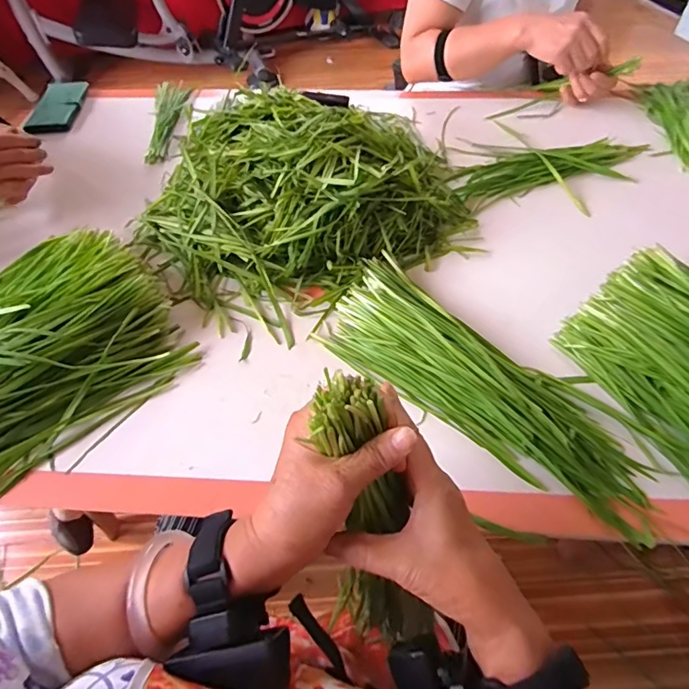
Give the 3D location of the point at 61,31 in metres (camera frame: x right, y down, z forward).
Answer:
(-1.306, -1.444, 2.046)

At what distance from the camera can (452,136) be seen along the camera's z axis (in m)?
0.807

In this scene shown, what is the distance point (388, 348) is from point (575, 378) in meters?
0.206

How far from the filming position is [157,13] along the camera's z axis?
7.471ft

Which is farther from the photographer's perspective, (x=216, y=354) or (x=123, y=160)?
(x=123, y=160)

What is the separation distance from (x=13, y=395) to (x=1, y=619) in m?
0.253

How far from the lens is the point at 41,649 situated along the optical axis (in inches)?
11.34

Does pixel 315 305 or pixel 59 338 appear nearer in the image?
pixel 59 338

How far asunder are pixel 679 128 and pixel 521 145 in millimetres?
259

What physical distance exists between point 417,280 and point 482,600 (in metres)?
0.396

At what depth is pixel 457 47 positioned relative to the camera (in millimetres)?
821

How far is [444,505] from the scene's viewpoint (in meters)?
0.323

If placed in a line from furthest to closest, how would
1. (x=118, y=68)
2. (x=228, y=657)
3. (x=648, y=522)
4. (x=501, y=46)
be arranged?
1. (x=118, y=68)
2. (x=501, y=46)
3. (x=648, y=522)
4. (x=228, y=657)

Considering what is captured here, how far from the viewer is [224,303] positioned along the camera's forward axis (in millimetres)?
588

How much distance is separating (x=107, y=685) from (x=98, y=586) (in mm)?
63

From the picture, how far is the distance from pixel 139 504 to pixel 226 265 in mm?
290

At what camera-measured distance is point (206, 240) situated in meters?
0.600

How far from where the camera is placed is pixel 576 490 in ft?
1.557

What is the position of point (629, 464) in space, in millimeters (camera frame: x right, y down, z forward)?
(273, 113, 486)

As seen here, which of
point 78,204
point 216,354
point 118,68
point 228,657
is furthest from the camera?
point 118,68

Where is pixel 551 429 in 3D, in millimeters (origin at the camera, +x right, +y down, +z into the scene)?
(199, 80, 483)

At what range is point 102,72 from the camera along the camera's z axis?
2228 mm

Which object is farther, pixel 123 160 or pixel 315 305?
pixel 123 160
